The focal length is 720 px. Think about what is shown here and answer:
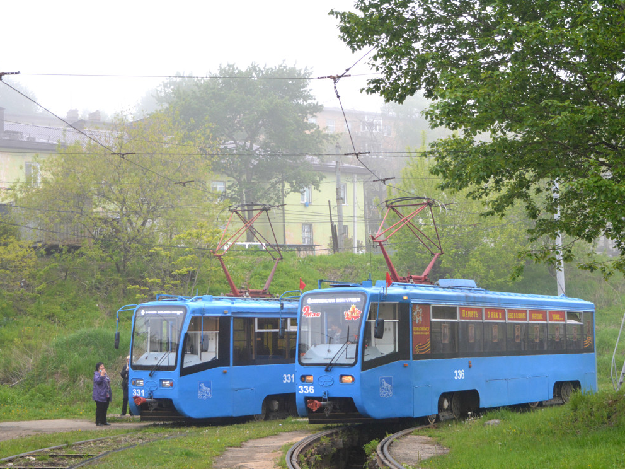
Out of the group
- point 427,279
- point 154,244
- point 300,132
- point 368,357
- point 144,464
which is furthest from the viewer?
point 300,132

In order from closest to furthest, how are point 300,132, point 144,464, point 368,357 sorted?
point 144,464, point 368,357, point 300,132

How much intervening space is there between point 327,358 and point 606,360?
2129 cm

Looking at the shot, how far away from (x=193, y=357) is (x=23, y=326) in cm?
1502

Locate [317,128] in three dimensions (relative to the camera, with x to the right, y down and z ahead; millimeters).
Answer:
(407, -8010, 54625)

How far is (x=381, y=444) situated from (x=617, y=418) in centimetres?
385

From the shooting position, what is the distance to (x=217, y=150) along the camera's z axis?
162 ft

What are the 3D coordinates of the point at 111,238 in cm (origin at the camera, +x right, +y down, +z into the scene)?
(-924, 19, 3339)

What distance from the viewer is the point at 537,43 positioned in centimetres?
1083

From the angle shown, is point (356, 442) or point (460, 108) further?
point (356, 442)

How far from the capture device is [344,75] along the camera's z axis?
17.0m

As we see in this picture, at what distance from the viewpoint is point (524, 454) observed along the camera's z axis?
10.1 m

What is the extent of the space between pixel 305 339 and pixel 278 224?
4126 centimetres

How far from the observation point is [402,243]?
42395mm

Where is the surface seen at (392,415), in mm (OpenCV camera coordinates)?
(1541, 3461, 13861)

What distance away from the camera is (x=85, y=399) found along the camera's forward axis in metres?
22.7

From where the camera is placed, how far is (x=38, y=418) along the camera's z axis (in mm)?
19722

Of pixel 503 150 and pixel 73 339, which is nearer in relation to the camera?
pixel 503 150

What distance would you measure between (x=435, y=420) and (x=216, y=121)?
39413mm

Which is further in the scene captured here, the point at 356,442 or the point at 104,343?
the point at 104,343

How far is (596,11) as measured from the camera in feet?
35.1

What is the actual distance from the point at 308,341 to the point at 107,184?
20953mm

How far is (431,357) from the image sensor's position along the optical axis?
48.9ft
